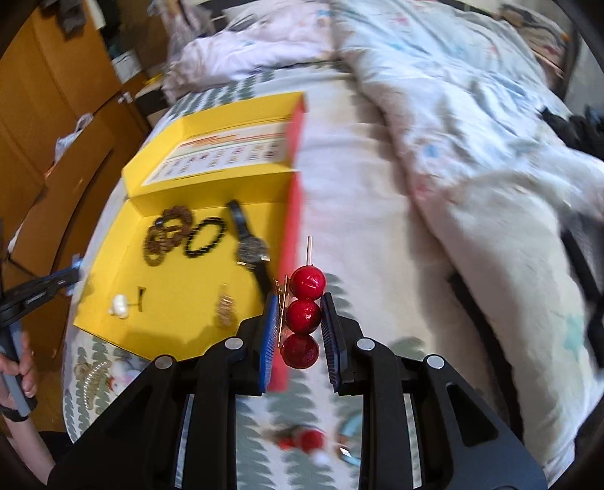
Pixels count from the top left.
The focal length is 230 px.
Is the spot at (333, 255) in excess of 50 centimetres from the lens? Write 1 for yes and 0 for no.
0
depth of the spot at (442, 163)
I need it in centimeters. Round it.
27 centimetres
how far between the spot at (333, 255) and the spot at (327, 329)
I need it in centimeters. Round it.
19 centimetres
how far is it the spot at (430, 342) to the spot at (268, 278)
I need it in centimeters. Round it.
20 centimetres
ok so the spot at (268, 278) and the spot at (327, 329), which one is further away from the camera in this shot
the spot at (268, 278)
